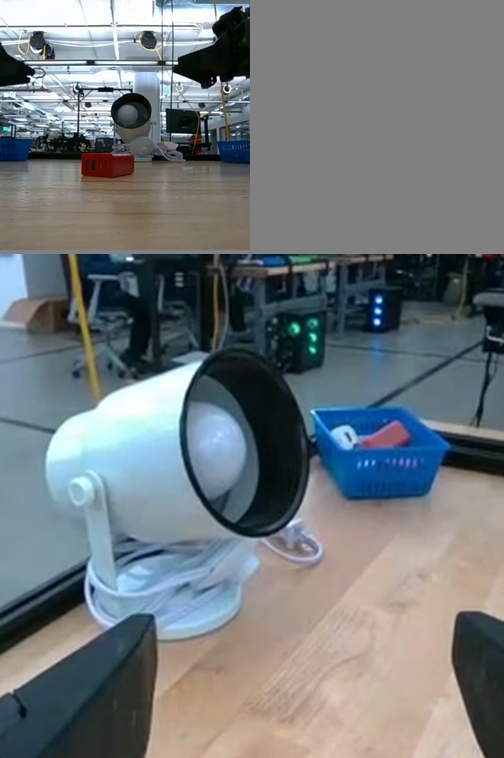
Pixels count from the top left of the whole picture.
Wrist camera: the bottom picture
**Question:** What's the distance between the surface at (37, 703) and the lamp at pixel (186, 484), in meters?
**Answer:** 0.25 meters

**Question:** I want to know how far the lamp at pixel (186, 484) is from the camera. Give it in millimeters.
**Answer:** 323 millimeters

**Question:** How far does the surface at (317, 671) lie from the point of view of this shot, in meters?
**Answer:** 0.38 meters

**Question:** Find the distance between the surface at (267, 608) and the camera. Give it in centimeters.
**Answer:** 45 centimeters

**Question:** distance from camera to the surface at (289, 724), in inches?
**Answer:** 13 inches

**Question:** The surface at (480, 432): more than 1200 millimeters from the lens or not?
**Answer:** no

